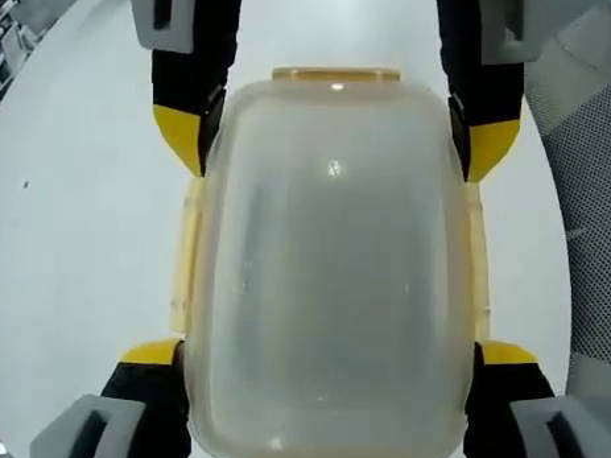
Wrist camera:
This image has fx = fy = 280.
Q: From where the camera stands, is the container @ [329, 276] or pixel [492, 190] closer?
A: The container @ [329, 276].
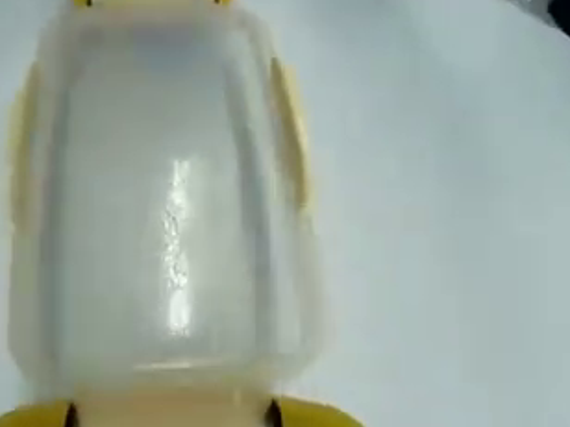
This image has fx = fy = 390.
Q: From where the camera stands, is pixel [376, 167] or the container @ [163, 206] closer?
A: The container @ [163, 206].
